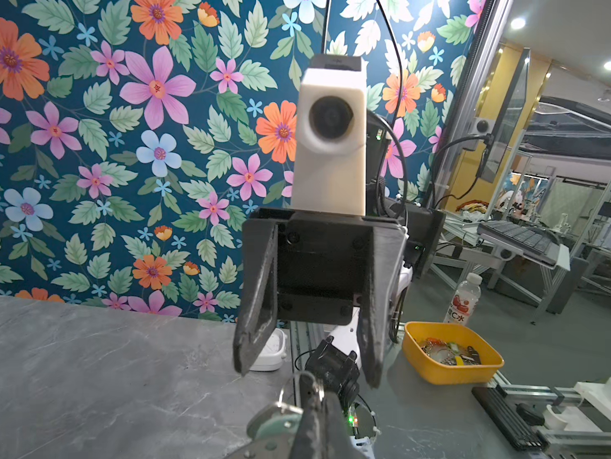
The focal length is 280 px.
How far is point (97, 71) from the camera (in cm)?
53.5
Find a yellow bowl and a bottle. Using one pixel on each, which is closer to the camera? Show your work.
Yellow bowl: pixel (438, 374), depth ≈ 64.2 cm
Bottle: pixel (468, 291), depth ≈ 83.9 cm
Comparison: 64.2 < 83.9
Closer to the camera: yellow bowl
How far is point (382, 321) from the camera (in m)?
0.122
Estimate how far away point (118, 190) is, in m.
0.615
